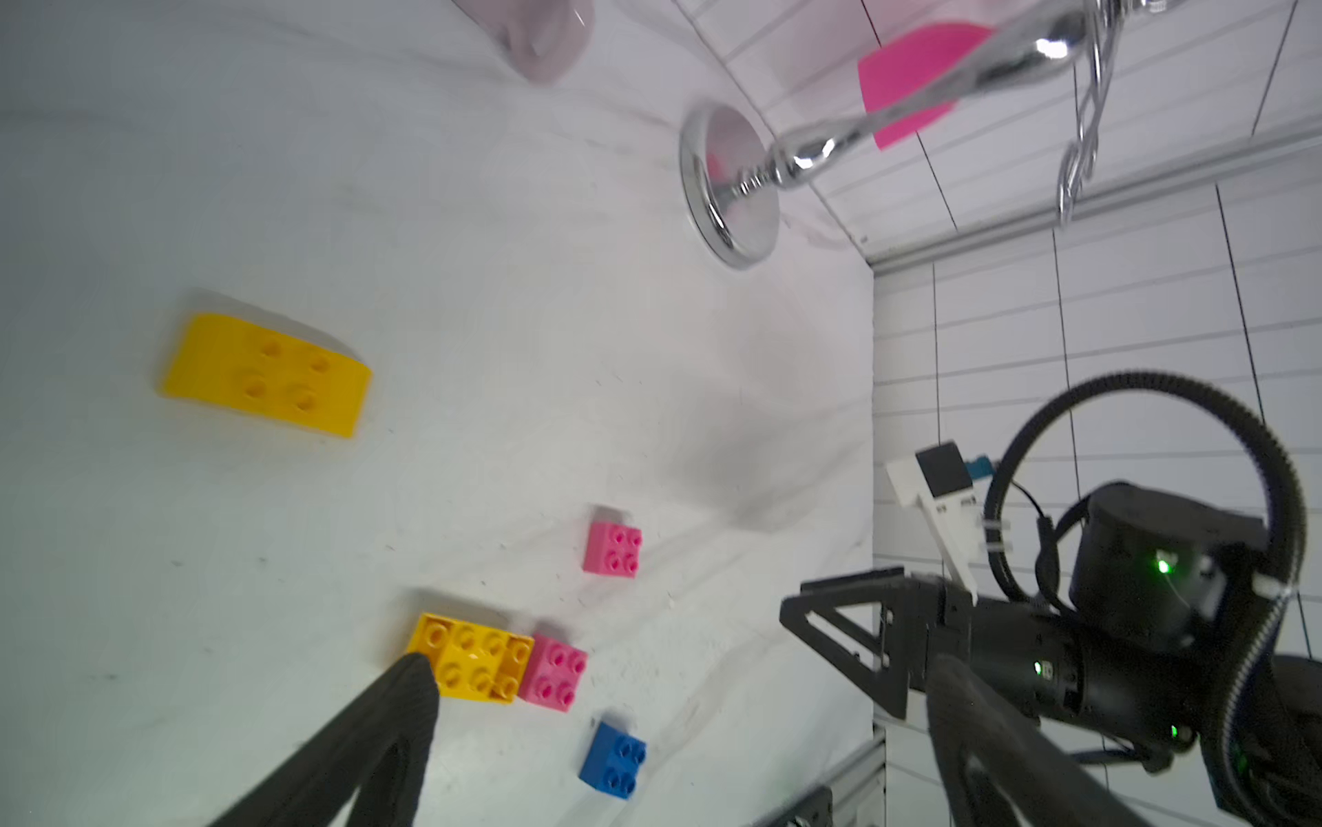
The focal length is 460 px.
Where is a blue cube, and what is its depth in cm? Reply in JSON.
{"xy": [617, 753], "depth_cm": 30.0}
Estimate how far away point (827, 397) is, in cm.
64.4
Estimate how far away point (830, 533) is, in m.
0.62
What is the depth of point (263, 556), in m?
0.19
